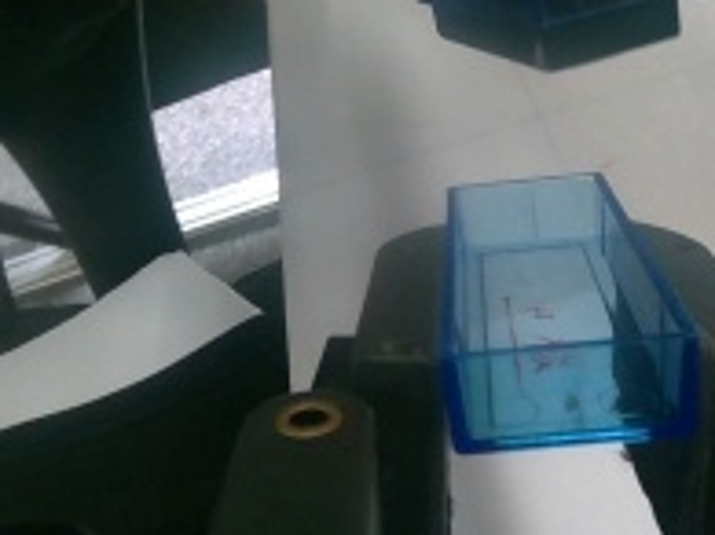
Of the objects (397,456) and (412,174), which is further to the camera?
(412,174)

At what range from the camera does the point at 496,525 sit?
0.664 ft

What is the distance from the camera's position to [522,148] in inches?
11.53

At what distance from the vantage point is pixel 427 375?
77mm

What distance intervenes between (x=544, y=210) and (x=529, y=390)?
0.181ft

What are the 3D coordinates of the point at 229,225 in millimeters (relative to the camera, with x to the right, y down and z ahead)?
(-207, -71, 1369)

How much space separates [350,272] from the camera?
0.28 m

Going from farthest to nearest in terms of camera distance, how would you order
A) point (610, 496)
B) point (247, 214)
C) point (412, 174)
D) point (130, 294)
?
point (247, 214), point (130, 294), point (412, 174), point (610, 496)

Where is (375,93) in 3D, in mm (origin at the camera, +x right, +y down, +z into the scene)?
(9, -75, 345)

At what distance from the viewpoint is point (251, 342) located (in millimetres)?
298

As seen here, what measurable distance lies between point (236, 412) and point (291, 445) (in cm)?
21.2

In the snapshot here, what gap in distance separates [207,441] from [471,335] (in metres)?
0.20

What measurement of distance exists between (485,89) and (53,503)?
216mm

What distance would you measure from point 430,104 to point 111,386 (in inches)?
6.45

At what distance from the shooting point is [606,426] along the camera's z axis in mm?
75

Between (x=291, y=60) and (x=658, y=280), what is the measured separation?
32.3 centimetres

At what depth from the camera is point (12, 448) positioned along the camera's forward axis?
28.2 centimetres

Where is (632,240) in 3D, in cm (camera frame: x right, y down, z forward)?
(3.5, -0.3, 9.8)

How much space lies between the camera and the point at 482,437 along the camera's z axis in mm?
78

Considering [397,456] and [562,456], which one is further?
[562,456]

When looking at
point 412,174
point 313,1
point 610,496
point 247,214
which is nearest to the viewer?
point 610,496

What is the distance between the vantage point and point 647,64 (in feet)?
0.99

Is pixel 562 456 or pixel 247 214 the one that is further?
pixel 247 214
